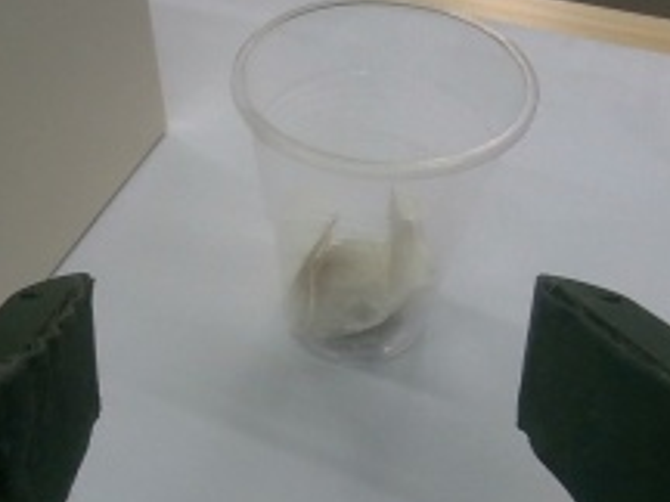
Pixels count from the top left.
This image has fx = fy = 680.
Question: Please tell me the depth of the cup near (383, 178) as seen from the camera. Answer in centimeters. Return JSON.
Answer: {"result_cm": 14.3}

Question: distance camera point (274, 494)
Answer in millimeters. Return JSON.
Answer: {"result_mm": 189}

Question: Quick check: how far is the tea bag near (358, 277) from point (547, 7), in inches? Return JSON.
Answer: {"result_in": 11.7}

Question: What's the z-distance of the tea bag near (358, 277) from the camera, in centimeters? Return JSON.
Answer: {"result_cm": 18.4}

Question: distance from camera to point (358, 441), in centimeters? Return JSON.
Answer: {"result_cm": 20.2}

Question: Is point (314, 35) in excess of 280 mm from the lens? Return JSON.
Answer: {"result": false}

